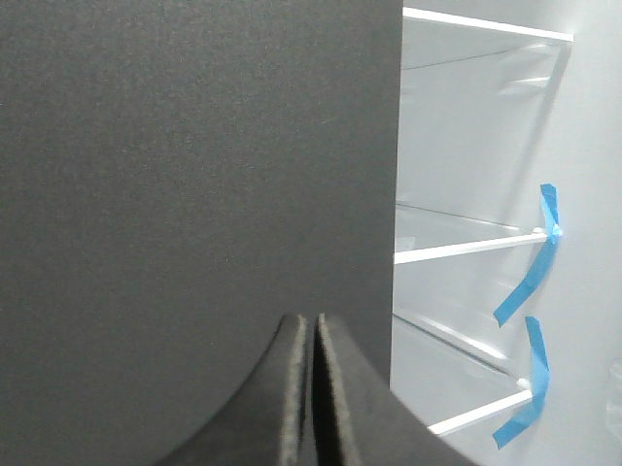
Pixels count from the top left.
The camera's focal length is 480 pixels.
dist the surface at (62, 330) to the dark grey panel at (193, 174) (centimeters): 11.8
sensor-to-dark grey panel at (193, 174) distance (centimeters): 30.2
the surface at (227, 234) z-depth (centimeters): 31.9
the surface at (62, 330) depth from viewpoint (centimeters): 28.0
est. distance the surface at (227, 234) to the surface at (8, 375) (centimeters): 14.6
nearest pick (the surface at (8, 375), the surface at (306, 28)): surface at (8, 375)
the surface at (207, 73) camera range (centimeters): 29.9
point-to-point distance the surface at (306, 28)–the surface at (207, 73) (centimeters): 7.7
